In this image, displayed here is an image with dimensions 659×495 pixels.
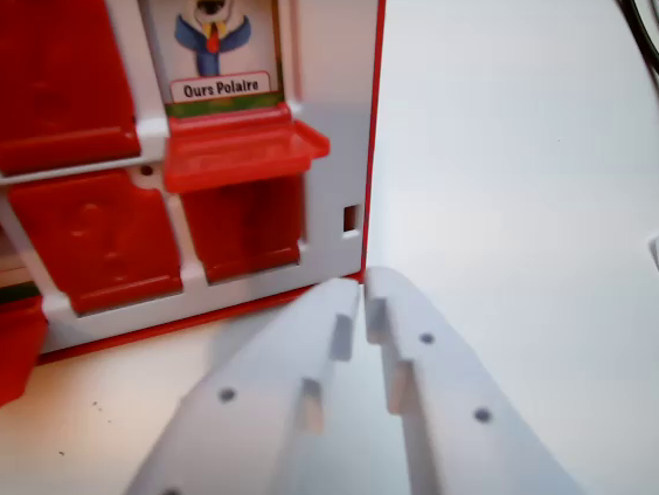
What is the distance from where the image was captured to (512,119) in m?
0.161

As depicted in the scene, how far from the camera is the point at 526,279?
0.489 ft

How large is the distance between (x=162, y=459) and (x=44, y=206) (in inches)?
2.32

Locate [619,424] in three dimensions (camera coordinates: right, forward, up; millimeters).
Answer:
(101, 145, -62)

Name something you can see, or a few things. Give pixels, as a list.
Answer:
- black cable (642, 33)

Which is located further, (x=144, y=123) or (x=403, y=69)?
(x=403, y=69)

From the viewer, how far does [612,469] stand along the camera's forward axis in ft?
0.462

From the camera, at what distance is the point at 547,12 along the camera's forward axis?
17.4cm

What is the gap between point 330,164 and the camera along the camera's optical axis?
0.100 m

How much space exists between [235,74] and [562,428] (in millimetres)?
150

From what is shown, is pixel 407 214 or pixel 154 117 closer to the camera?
pixel 154 117

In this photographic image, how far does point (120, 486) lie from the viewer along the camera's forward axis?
11.1 cm

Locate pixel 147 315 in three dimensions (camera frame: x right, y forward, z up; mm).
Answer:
(-48, 108, -18)

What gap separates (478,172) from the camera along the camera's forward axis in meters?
0.154

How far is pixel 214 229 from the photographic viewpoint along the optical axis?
0.099 meters

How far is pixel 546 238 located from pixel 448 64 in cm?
7.7

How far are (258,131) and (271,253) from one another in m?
0.037

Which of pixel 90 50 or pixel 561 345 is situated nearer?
pixel 90 50
